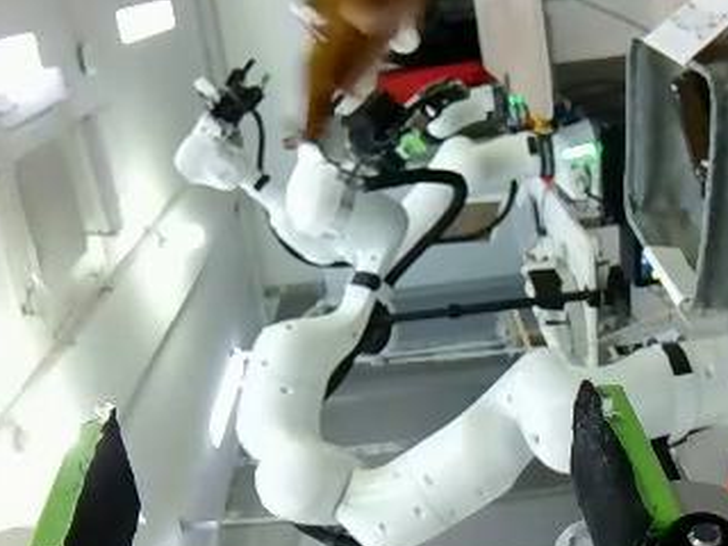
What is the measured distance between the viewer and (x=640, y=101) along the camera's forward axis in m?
0.834

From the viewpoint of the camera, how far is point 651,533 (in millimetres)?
107

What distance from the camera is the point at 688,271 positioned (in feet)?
2.512

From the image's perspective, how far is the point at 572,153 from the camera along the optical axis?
5.669 feet

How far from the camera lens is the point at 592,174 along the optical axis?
5.557 ft

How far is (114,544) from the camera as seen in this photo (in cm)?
12.0

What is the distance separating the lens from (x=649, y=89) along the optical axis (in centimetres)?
82.5
